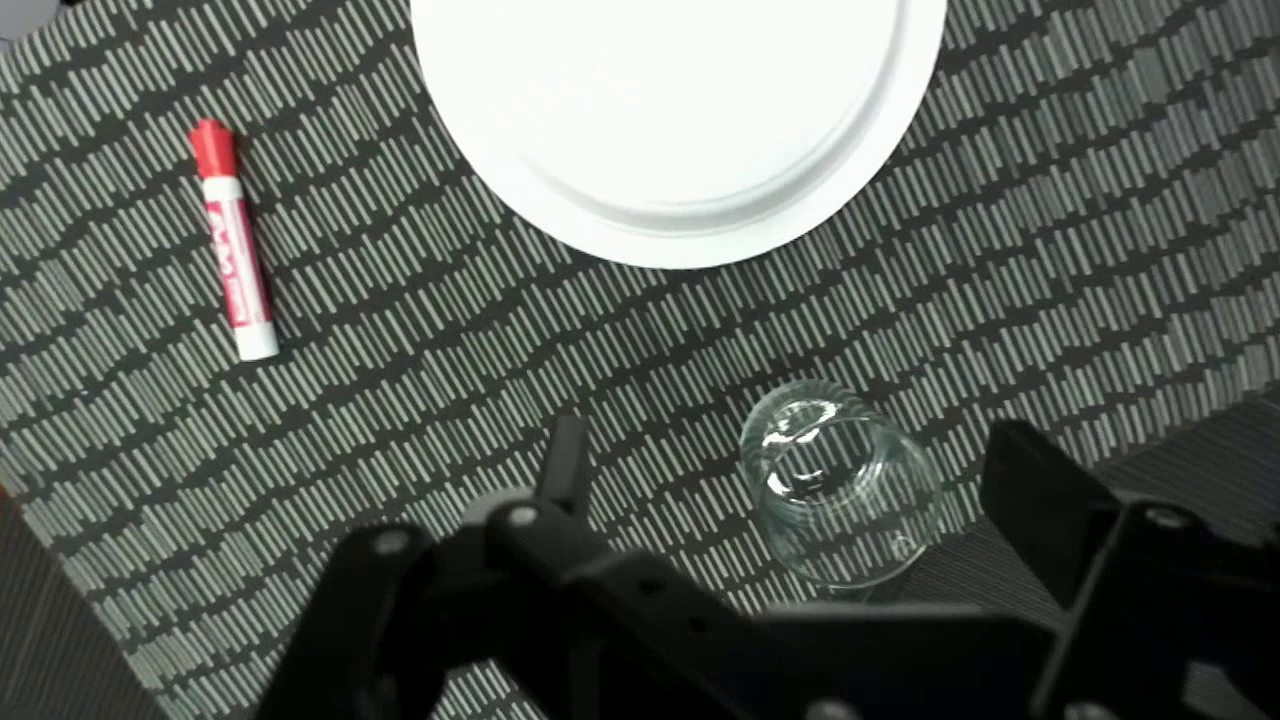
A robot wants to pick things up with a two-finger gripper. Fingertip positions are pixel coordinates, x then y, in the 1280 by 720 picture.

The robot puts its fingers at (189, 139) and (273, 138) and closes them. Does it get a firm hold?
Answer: No

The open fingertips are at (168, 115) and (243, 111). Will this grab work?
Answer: No

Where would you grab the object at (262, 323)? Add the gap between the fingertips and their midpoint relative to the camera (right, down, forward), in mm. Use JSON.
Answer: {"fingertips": [[202, 245], [274, 235]], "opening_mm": 37, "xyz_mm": [-209, -62, 377]}

